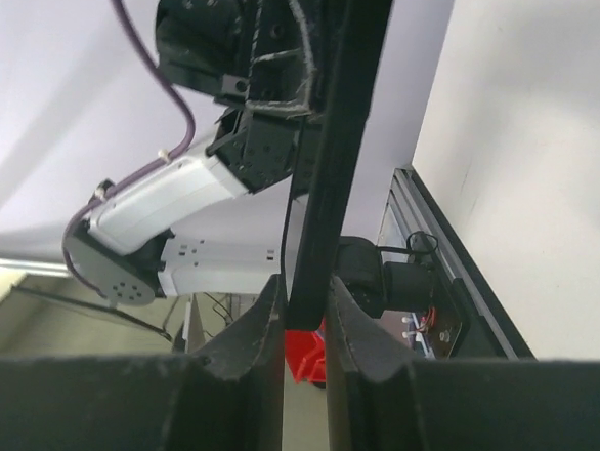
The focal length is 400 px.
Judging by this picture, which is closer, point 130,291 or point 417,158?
point 130,291

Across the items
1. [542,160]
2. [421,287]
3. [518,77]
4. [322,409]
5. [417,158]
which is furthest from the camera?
[322,409]

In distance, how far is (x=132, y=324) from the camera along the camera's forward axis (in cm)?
83.3

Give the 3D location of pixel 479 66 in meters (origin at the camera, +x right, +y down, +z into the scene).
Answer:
(0.207, -0.184, 0.457)

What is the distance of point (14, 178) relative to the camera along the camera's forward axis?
2.546 feet

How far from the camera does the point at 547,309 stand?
0.296 meters

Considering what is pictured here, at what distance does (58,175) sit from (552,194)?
80.7 cm

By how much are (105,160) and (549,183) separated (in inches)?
28.27

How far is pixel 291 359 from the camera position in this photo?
923 mm

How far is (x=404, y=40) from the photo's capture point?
655 mm

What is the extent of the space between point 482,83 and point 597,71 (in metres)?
0.178

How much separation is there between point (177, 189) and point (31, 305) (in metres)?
3.510

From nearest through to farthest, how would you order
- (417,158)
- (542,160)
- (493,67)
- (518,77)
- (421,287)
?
(542,160) → (518,77) → (493,67) → (421,287) → (417,158)

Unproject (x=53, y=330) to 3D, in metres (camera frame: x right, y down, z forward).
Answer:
(-1.867, 0.797, 3.033)

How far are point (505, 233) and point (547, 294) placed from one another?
81 millimetres

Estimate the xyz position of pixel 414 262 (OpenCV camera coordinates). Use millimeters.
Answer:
(158, 52, 547)

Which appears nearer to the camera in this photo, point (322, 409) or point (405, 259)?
point (405, 259)

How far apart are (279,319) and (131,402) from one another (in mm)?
70

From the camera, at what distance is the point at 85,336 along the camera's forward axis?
3003 millimetres

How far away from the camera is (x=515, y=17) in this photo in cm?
38.9

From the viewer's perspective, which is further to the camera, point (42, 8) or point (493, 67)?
point (42, 8)

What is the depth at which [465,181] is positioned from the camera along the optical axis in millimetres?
461

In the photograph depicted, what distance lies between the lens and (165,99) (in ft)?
2.278
